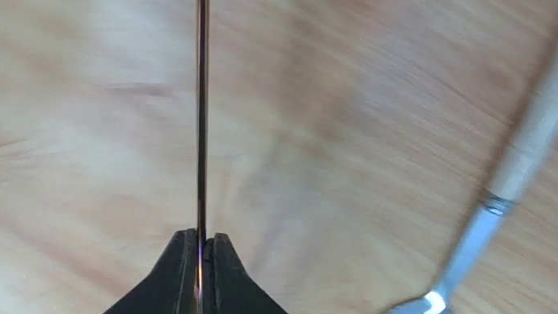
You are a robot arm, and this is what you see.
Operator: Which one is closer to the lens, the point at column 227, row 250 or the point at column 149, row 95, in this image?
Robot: the point at column 227, row 250
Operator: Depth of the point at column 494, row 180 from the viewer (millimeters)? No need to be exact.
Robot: approximately 179 mm
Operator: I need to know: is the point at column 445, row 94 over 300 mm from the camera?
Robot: no
